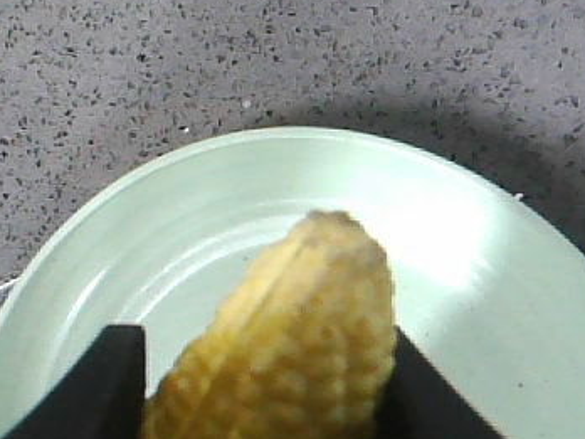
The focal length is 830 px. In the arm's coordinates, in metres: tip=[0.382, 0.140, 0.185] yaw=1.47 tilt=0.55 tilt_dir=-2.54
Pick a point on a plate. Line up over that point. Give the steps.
Plate: at (503, 305)
Going straight down, the gripper lands at: (256, 385)
Gap right in the image ≈ 0.028 m
Gap up in the image ≈ 0.005 m
Image right, in the arm's axes = (cos(yaw), sin(yaw)) = (cos(1.47), sin(1.47)) = (0.101, 0.995)
Image up, in the arm's axes = (-sin(yaw), cos(yaw)) = (-0.995, 0.101)
Move = gap right · image right + gap up · image up = 0.028 · (0.101, 0.995) + 0.005 · (-0.995, 0.101) = (-0.002, 0.028) m
New position = tip + move = (0.382, 0.140) + (-0.002, 0.028) = (0.380, 0.168) m
Distance to move = √((-0.002)² + 0.028²) = 0.028 m
Lined up to begin with (within 0.02 m)? 0.028 ≥ 0.02, so no
